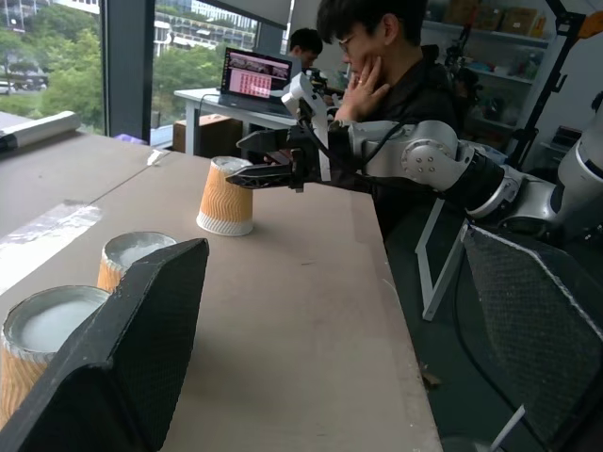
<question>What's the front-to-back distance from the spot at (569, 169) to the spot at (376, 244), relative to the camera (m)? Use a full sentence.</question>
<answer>The camera's distance to the spot at (376, 244) is greater than its distance to the spot at (569, 169) by 0.183 meters.</answer>
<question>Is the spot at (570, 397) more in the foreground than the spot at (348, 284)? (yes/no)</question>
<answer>Yes</answer>
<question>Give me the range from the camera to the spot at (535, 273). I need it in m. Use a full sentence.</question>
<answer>The camera's distance to the spot at (535, 273) comes out to 0.072 meters.</answer>
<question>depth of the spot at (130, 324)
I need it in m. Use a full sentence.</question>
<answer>The camera is separated from the spot at (130, 324) by 0.061 meters.</answer>
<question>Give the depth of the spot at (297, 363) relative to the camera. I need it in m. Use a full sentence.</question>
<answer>The image puts the spot at (297, 363) at a depth of 0.305 meters.</answer>
